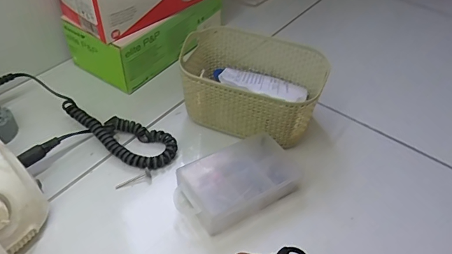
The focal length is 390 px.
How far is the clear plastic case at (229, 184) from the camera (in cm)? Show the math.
Edges: (179, 211), (285, 151)
Real size: about 13.0 cm
Size in the image = sqrt((285 - 179)^2 + (211 - 151)^2) = 122 px
Distance = focal length * real size / size in the image = 390 * 13.0 / 122 = 41.6 cm
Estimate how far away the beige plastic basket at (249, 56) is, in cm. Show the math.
Edges: (178, 57), (321, 93)
Real size: about 18.5 cm
Size in the image = sqrt((321 - 178)^2 + (93 - 57)^2) = 147 px
Distance = focal length * real size / size in the image = 390 * 18.5 / 147 = 49.1 cm
